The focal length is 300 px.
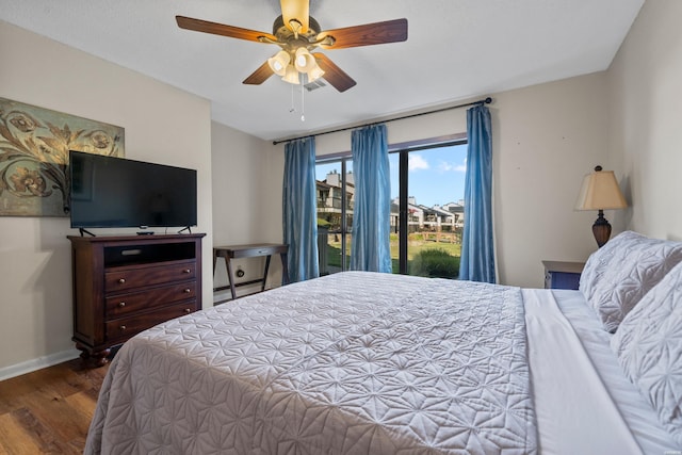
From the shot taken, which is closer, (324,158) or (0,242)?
(0,242)

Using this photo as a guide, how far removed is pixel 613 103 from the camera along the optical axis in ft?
8.05

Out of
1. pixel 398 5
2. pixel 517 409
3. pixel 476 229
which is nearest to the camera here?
pixel 517 409

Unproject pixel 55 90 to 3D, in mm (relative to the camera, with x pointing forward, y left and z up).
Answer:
(2213, 2132, 1028)

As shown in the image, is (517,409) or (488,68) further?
(488,68)

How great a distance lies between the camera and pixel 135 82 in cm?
264

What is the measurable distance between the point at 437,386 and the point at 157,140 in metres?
3.11

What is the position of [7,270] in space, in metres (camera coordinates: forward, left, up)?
(2.02, 2.27, -0.29)

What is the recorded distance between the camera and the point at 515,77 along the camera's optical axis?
106 inches

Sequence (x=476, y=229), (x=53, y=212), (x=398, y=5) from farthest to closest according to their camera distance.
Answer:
(x=476, y=229)
(x=53, y=212)
(x=398, y=5)

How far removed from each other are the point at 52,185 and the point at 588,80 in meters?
4.47

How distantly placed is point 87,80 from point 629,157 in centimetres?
417

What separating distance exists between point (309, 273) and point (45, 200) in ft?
9.07

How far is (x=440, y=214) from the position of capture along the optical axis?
3.46m

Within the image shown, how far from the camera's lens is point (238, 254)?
11.6ft

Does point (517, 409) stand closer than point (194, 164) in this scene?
Yes

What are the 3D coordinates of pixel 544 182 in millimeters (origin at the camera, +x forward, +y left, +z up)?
(2811, -1929, 425)

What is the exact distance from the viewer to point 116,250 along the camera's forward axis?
258 centimetres

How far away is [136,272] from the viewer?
7.72 ft

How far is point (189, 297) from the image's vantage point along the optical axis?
106 inches

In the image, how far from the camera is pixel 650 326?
775 mm

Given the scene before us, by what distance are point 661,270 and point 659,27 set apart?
155 centimetres

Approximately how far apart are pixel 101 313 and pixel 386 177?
2982 millimetres
